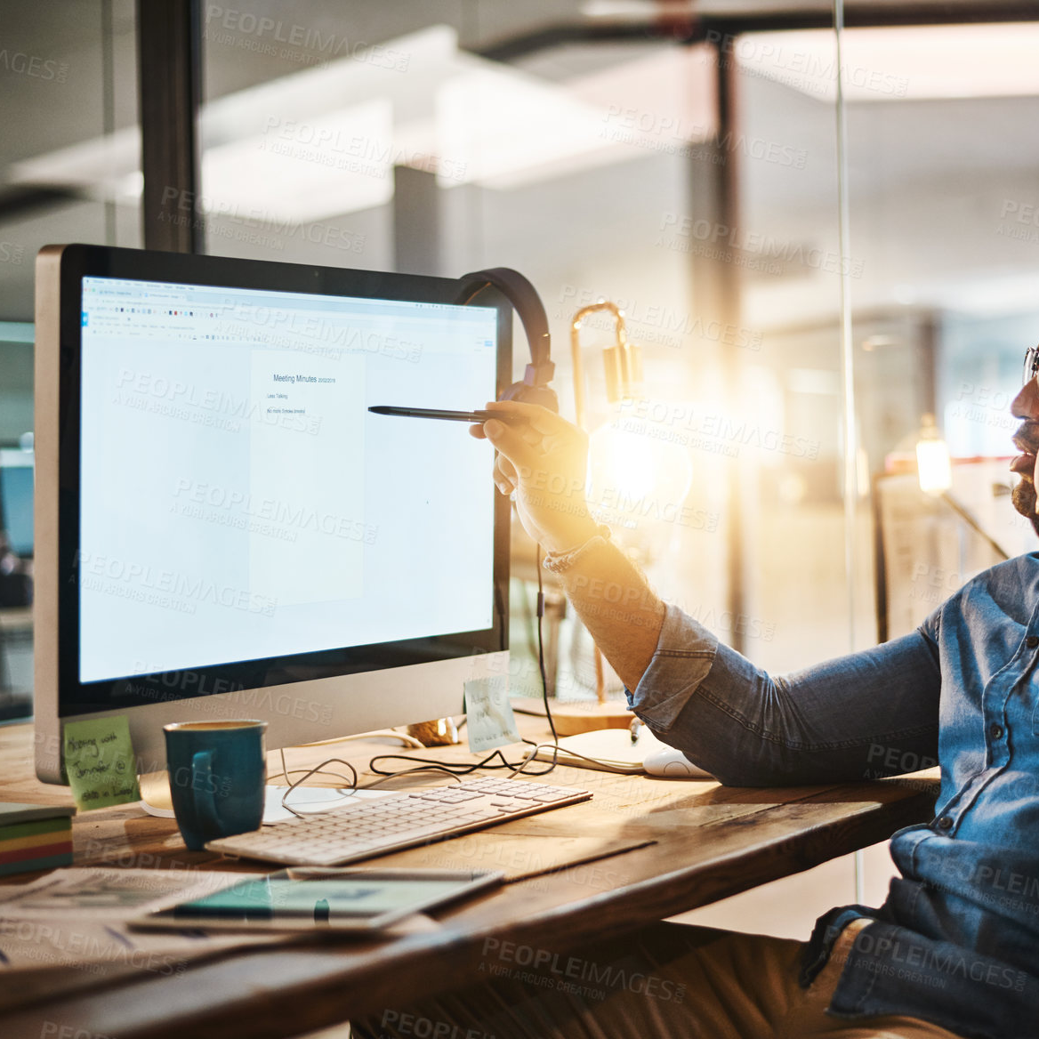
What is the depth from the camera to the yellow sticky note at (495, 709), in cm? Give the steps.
Opposite edges: (480, 677), (496, 747)
True size parallel to the image plane ≈ 8.8 cm
Apparent size = sqrt((496 - 480)^2 + (747 - 677)^2) = 72 px
Focal length ≈ 1100 px
Distance = focal length * true size / apparent size = 1100 * 8.8 / 72 = 134.4 cm
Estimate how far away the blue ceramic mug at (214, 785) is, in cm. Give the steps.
Opposite edges: (200, 721), (200, 850)
True size parallel to the image plane ≈ 11.4 cm
Apparent size = 850 - 721 = 129 px
Distance = focal length * true size / apparent size = 1100 * 11.4 / 129 = 97.2 cm
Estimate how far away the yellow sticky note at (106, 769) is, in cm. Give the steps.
Opposite edges: (92, 719), (107, 807)
True size parallel to the image plane ≈ 8.1 cm
Apparent size = sqrt((107 - 92)^2 + (807 - 719)^2) = 89 px
Distance = focal length * true size / apparent size = 1100 * 8.1 / 89 = 100.1 cm
